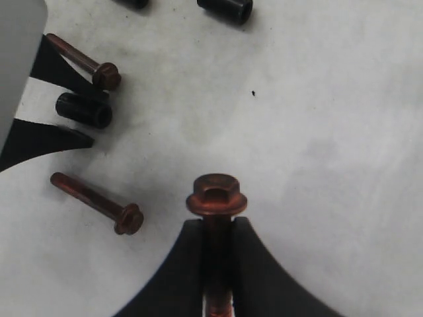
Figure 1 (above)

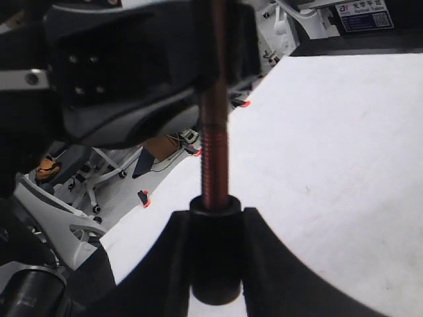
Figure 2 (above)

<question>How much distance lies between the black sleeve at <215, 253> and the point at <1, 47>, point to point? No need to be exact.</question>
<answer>~0.14 m</answer>
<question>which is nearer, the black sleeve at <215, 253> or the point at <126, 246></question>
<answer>The black sleeve at <215, 253></answer>
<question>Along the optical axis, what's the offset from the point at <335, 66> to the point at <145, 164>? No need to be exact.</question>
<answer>~2.12 m</answer>
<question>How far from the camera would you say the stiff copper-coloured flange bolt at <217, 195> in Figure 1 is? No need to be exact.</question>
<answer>~0.10 m</answer>
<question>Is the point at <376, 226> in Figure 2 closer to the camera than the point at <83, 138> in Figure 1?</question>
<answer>No</answer>
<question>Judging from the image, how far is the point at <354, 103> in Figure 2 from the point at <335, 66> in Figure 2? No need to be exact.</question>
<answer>~0.15 m</answer>
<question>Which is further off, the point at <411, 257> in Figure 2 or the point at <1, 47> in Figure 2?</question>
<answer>The point at <411, 257> in Figure 2</answer>
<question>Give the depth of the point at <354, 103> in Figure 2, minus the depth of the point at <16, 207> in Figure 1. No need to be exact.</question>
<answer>0.30 m</answer>
